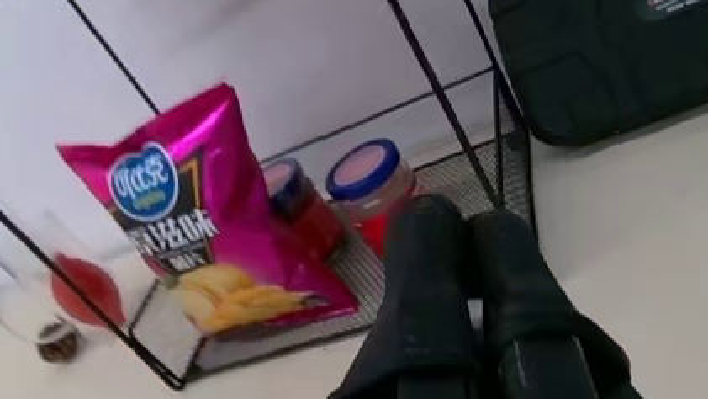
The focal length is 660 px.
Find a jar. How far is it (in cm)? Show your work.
Location: (372, 180)
Endpoints: (349, 216), (410, 169)
Size in the image = sqrt((410 - 349)**2 + (216 - 169)**2) = 77 px
Physical size ~ 5.4 cm
Depth = focal length * physical size / size in the image = 660 * 5.4 / 77 = 46.3 cm
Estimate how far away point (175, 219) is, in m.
0.422
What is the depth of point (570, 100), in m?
0.457
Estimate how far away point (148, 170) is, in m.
0.416
